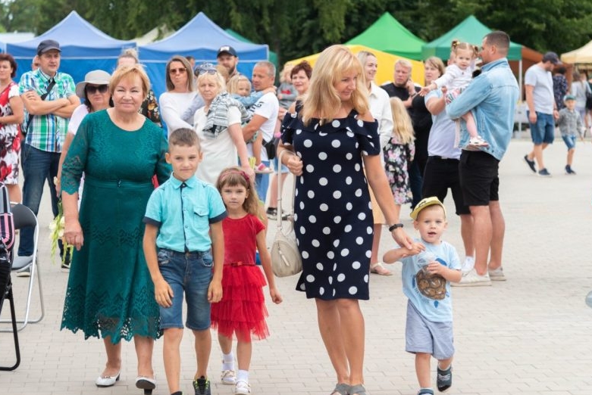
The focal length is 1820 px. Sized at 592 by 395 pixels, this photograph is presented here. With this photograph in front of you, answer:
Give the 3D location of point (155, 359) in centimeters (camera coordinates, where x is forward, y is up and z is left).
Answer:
(1060, -95, 82)

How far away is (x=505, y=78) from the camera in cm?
1399

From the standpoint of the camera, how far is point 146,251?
345 inches

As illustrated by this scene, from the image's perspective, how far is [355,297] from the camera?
8917 millimetres

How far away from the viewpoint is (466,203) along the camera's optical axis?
14215mm

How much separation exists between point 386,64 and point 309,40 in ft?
71.6

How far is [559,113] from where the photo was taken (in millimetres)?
33528

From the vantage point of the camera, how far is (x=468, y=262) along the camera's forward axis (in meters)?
14.9

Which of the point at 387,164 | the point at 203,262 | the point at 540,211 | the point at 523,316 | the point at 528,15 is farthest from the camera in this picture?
the point at 528,15

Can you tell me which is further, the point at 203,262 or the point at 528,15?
the point at 528,15

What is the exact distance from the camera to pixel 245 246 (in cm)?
963

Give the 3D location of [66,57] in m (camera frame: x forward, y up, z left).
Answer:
(34.68, 2.68, 4.39)

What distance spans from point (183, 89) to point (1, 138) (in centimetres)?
260

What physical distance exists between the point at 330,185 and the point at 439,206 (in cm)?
68

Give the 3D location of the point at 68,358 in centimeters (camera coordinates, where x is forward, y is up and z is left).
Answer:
(1072, -95, 135)

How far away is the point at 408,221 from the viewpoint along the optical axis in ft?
68.3

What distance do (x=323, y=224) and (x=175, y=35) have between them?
29.6 meters

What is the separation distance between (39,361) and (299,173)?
8.07 ft

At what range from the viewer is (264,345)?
11.2m

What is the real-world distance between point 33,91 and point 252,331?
6613mm

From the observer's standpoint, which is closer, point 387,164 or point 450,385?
point 450,385

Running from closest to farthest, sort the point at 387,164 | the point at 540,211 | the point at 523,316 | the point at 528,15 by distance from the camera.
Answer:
1. the point at 523,316
2. the point at 387,164
3. the point at 540,211
4. the point at 528,15

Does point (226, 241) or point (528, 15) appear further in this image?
point (528, 15)
